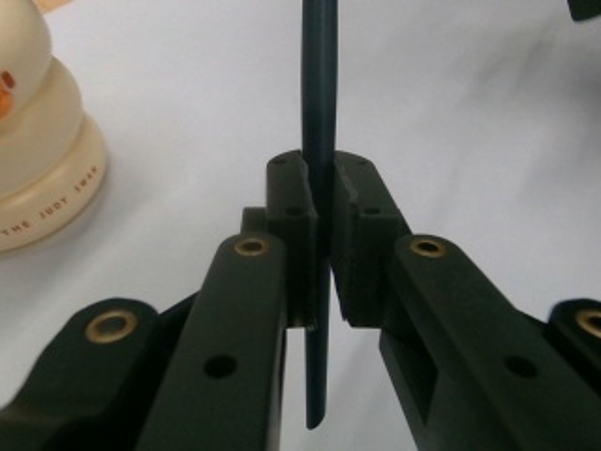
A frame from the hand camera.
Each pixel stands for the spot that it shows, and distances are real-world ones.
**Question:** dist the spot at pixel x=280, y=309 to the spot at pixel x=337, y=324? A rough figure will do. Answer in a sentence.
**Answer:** I get 0.12 m.

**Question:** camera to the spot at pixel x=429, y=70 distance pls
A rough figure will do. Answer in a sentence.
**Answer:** The spot at pixel x=429, y=70 sits about 0.30 m away.

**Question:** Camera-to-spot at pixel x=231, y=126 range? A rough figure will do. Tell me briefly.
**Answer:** 0.26 m, roughly.

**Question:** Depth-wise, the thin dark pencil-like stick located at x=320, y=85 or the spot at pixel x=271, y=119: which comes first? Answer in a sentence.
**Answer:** I'd say the thin dark pencil-like stick located at x=320, y=85.

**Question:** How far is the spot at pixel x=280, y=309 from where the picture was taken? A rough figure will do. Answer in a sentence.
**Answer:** The spot at pixel x=280, y=309 sits about 0.07 m away.

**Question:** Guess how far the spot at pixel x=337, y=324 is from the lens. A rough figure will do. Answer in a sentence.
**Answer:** The depth is 0.18 m.

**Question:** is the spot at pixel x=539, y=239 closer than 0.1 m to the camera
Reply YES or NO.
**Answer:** NO.

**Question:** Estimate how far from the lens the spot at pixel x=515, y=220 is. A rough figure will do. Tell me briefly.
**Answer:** Around 0.22 m.

